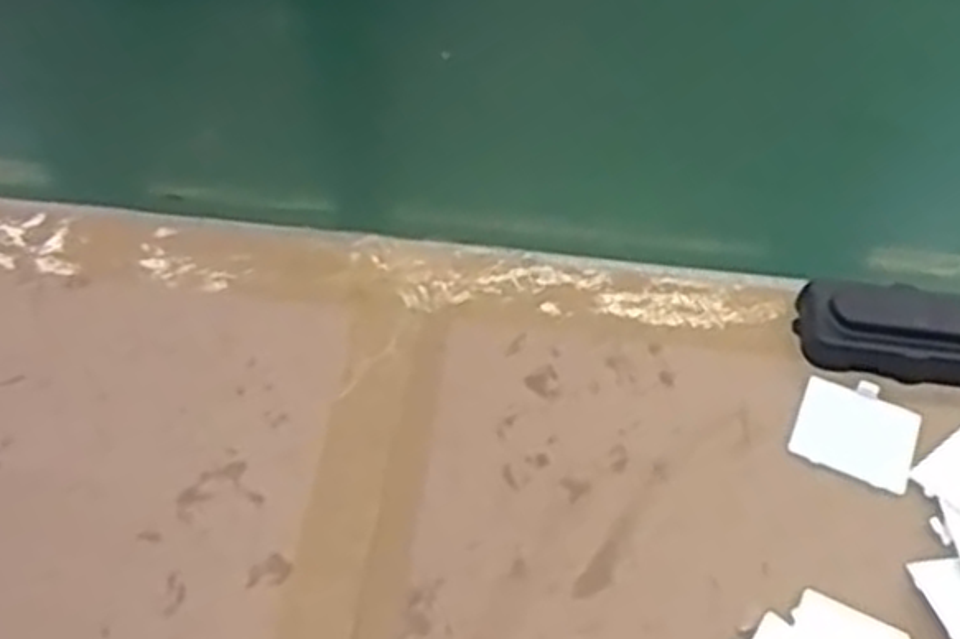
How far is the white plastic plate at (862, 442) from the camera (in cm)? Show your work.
Edges: (796, 414), (915, 454)
Physical size ≈ 6.3 cm
Apparent size = sqrt((915 - 796)^2 + (454 - 414)^2) = 126 px
Focal length ≈ 1110 px
Distance from the camera = focal length * physical size / apparent size = 1110 * 6.3 / 126 = 55.5 cm
